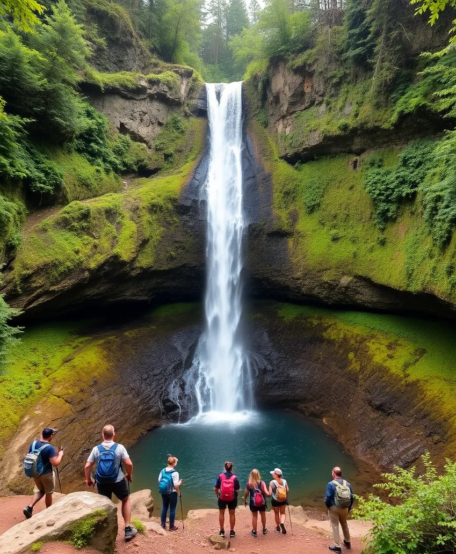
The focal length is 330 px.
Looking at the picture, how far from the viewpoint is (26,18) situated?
20.7 ft

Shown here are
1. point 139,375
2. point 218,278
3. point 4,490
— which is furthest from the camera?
point 218,278

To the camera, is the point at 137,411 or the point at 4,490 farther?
the point at 137,411

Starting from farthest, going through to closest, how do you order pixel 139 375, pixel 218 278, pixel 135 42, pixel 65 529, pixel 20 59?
pixel 135 42 → pixel 218 278 → pixel 139 375 → pixel 20 59 → pixel 65 529

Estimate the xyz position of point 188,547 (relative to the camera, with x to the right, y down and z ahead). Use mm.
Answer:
(-696, 4815, 5970)

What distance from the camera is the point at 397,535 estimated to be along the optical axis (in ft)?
13.2

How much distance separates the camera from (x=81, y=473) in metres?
11.3

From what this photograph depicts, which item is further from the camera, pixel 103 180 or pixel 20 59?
pixel 103 180

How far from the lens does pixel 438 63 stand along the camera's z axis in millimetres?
13240

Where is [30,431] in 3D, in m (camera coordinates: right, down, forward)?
(-6.69, 5.24, 11.34)

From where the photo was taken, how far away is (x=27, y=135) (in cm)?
1464

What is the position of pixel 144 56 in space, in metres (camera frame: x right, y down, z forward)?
(-6.52, -17.21, 25.70)

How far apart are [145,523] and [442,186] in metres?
12.4

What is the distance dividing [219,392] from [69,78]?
16889mm

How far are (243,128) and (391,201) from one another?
13.6m

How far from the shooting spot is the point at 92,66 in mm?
22093

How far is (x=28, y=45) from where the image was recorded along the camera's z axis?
15.0m

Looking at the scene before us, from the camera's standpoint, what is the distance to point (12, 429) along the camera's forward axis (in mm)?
11255

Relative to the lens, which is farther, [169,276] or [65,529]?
[169,276]

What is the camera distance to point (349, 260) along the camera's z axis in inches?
648

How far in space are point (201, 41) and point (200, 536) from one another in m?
42.3

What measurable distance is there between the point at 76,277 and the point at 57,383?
440 cm

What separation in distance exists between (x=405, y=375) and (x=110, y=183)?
58.0 feet
